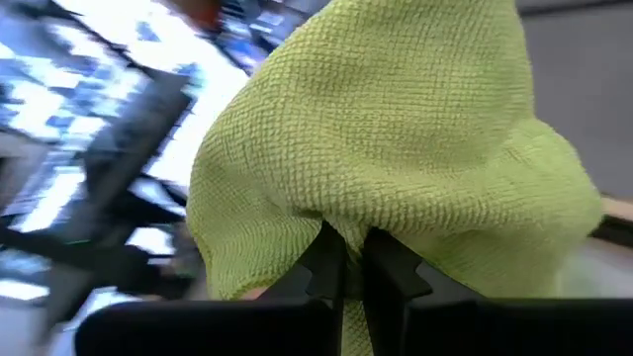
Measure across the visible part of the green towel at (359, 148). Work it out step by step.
True span ~ 13.9 cm
Edge pixels: (199, 149), (570, 147)
Span in pixels = sqrt((570 - 199)**2 + (149 - 147)**2) = 371 px
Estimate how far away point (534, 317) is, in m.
0.035
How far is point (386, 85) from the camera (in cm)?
9.8
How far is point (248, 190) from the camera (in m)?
0.107
